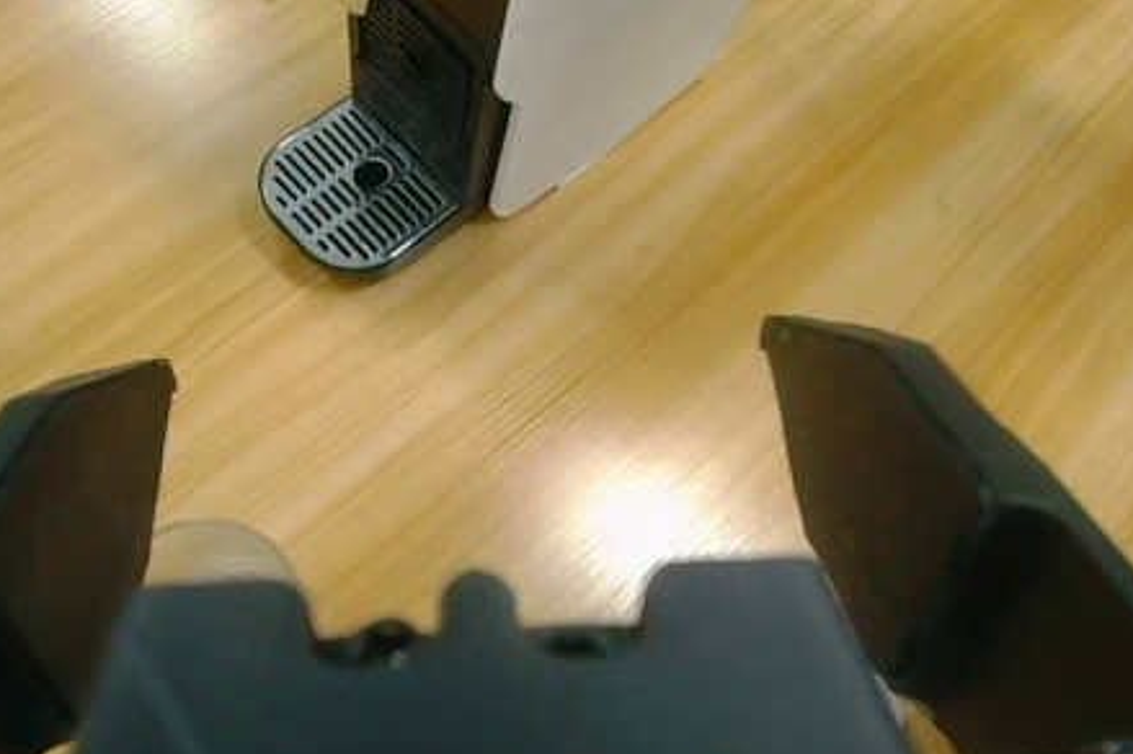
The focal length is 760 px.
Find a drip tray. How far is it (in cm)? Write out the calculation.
Position in the image: (347, 189)
Endpoints: (291, 135), (410, 254)
Apparent size = √((410 - 291)² + (254 - 135)²) = 168 px
Physical size ≈ 8.7 cm
Depth = focal length × physical size / apparent size = 760 × 8.7 / 168 = 39.4 cm
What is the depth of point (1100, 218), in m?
0.457
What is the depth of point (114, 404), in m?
0.103
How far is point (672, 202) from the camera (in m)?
0.427
